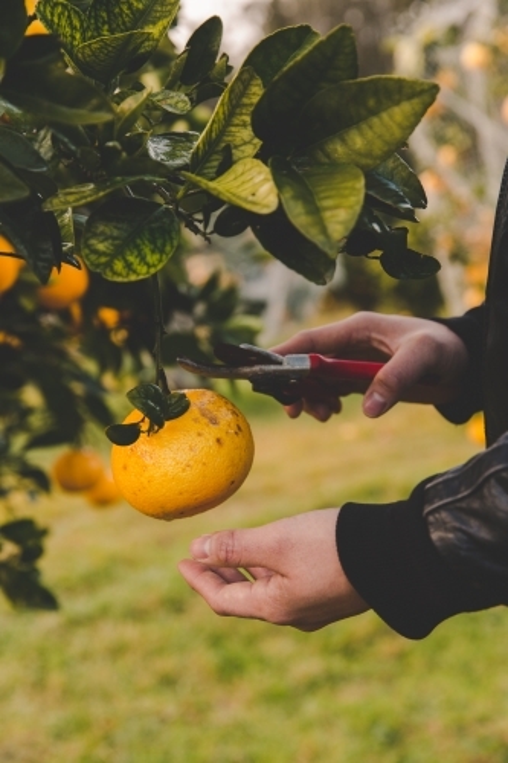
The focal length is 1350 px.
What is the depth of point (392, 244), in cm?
73.6
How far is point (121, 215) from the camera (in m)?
0.696
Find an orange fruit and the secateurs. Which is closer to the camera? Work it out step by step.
Orange fruit: at (186, 460), depth ≈ 79.5 cm
Secateurs: at (302, 374), depth ≈ 96.3 cm
Comparison: 79.5 < 96.3
Closer: orange fruit
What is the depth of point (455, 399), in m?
1.090
